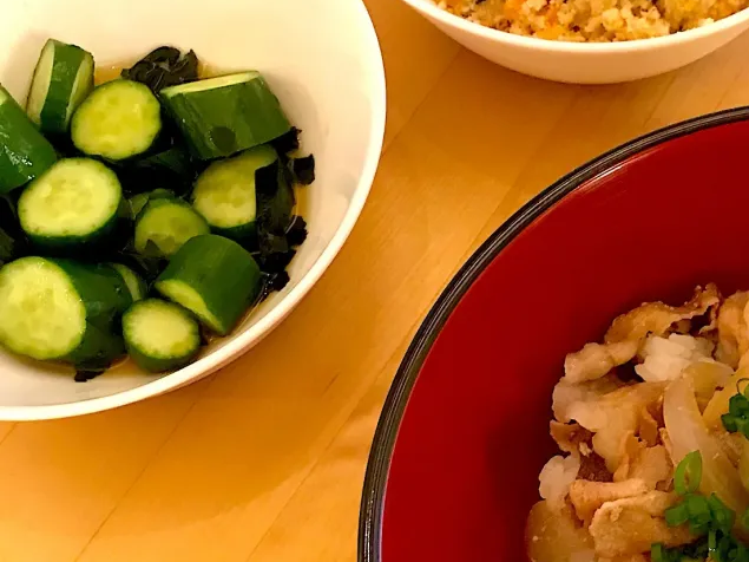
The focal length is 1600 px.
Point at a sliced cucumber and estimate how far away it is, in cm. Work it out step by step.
Location: (227, 113)
Edges: (165, 108), (286, 117)
Apparent span = sqrt((286 - 165)**2 + (117 - 108)**2) = 121 px
True span ~ 3.0 cm
Distance = focal length * true span / apparent span = 1600 * 3.0 / 121 = 39.7 cm
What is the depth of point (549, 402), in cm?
37.7
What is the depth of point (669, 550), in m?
0.341
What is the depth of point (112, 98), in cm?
39.5
